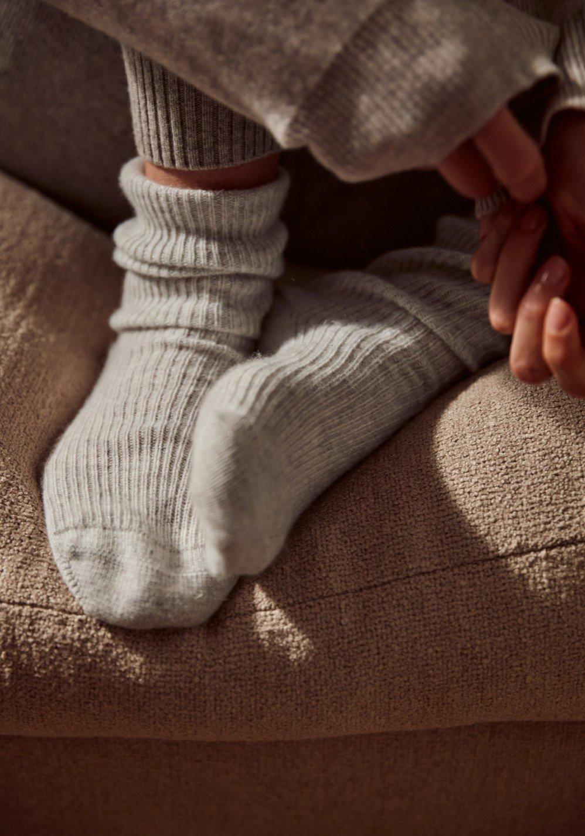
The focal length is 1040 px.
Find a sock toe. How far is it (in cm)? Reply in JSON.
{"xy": [136, 579], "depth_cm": 51.4}
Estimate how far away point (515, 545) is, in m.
0.518
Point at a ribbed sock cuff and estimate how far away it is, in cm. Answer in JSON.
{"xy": [201, 228], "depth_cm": 58.3}
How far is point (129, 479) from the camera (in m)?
0.543
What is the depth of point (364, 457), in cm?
57.4
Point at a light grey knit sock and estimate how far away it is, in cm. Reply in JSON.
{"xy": [160, 400], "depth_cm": 56.8}
